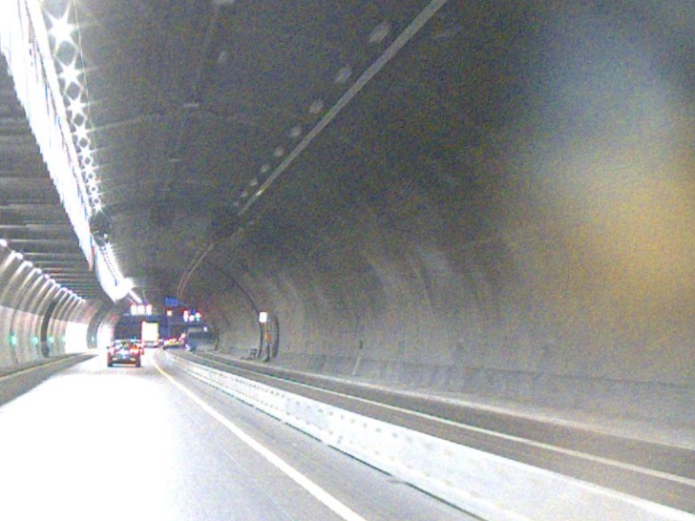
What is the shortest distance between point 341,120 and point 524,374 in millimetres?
8340

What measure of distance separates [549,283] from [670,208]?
31.1 feet

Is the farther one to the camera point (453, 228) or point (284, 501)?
point (453, 228)

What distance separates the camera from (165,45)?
3574cm

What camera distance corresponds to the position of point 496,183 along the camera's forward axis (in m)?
37.8

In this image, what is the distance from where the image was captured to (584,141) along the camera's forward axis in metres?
30.8

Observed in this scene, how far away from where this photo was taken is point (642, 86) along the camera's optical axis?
26.4m

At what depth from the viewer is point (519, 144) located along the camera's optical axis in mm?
33886

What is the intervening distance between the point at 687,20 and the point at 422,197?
2170 centimetres

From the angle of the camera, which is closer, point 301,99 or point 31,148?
point 31,148

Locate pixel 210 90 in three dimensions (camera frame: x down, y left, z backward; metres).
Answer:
(-4.50, 3.80, -42.89)

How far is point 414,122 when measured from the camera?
1518 inches

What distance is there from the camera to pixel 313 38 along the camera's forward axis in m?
34.3

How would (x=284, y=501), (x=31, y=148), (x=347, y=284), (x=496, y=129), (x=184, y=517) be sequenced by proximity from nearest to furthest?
1. (x=184, y=517)
2. (x=284, y=501)
3. (x=31, y=148)
4. (x=496, y=129)
5. (x=347, y=284)

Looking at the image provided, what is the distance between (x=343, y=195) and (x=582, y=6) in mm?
29425

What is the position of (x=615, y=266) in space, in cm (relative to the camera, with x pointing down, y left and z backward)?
(14, -553, -3316)

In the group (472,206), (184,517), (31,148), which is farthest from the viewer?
(472,206)

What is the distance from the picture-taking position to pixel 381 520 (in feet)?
44.4

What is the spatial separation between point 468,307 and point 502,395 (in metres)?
5.85

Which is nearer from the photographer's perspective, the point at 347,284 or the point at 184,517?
the point at 184,517

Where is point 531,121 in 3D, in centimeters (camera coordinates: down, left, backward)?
(-266, -367, -3205)

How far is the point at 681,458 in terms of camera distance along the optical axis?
71.4ft

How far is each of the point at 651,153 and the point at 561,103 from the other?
238cm
